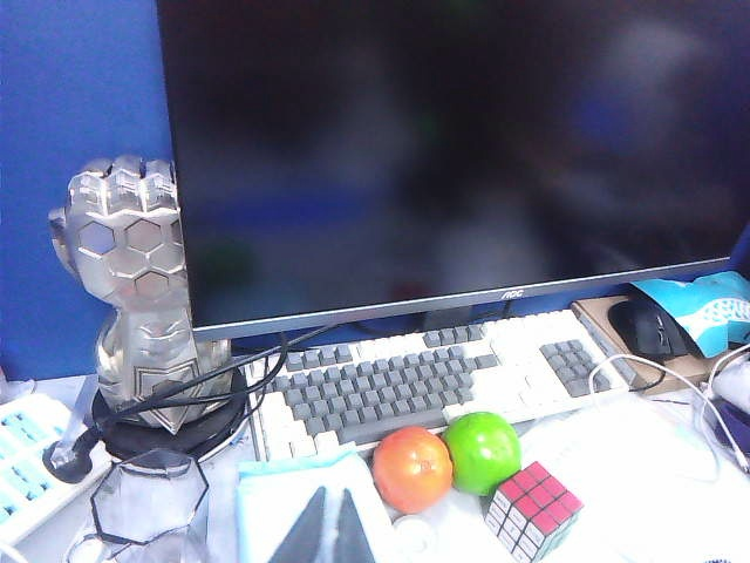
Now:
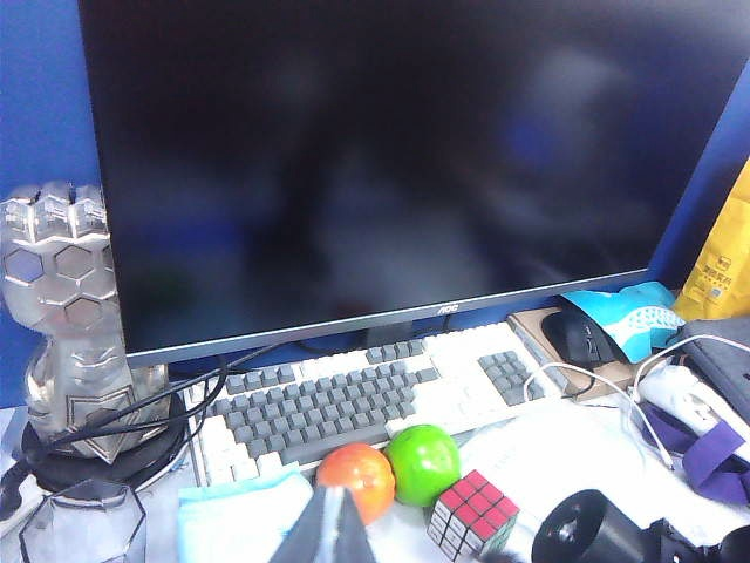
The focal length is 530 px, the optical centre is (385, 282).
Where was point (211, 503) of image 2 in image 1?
[269, 478]
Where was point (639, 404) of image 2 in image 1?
[713, 401]
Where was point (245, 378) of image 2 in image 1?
[304, 356]
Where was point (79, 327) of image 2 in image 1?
[147, 300]
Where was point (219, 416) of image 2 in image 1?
[279, 393]
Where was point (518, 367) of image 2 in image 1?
[583, 357]
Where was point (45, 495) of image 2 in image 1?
[113, 462]
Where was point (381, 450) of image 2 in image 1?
[439, 436]
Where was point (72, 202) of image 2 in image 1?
[142, 176]
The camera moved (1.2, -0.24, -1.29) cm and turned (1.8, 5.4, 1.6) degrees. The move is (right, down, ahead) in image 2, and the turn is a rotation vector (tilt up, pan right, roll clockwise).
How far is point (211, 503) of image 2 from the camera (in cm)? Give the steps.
In image 1: (269, 478)
Lens distortion: small
Without the rotation = (269, 478) rotated by (-1.8, -5.4, -1.6) degrees = (220, 506)
Shift in x = 220 - 211 = 9 px, too small to triangulate
Depth by eye ≈ 47.5 cm
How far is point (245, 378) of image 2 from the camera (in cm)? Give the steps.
In image 1: (304, 356)
Lens distortion: small
Without the rotation = (304, 356) rotated by (-1.8, -5.4, -1.6) degrees = (254, 378)
Shift in x = 254 - 245 = 9 px, too small to triangulate
Depth by eye ≈ 59.5 cm
